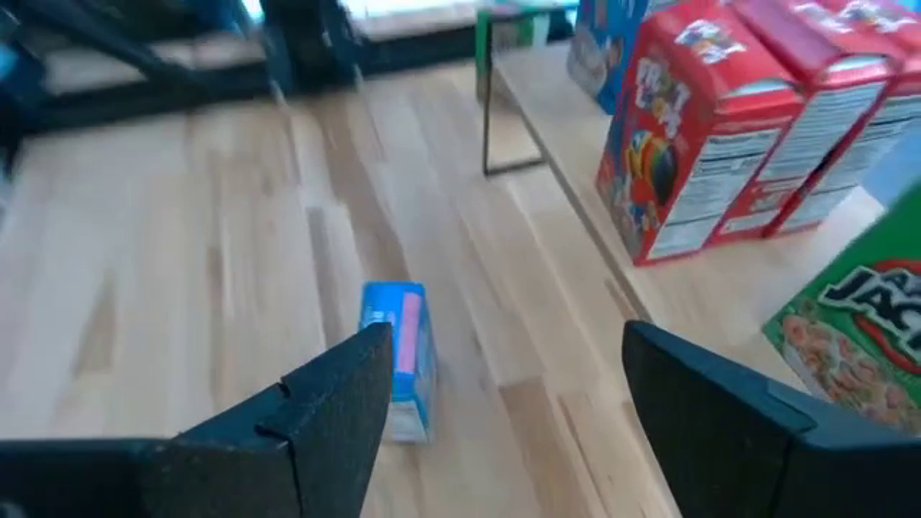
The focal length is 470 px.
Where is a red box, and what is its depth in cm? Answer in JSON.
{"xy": [711, 102], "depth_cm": 19.1}
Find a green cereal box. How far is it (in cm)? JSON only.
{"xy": [842, 331], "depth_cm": 21.0}
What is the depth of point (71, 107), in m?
0.586
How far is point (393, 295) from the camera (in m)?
0.297
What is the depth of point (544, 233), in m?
0.491
